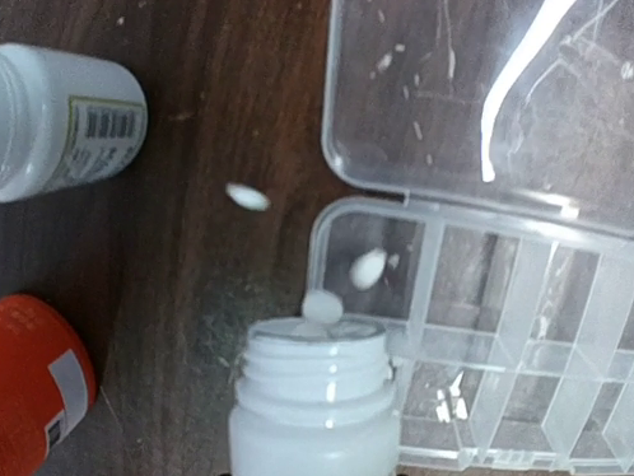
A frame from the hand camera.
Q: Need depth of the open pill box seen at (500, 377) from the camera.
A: 10.8 centimeters
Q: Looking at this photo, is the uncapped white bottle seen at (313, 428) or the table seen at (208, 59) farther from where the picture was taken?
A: The table
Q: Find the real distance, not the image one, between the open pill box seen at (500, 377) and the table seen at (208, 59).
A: 11.6 centimeters
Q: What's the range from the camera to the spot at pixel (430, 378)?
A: 11.2 centimeters
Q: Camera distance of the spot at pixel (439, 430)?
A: 11.1 centimeters
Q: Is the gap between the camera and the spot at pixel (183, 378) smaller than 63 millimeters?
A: No
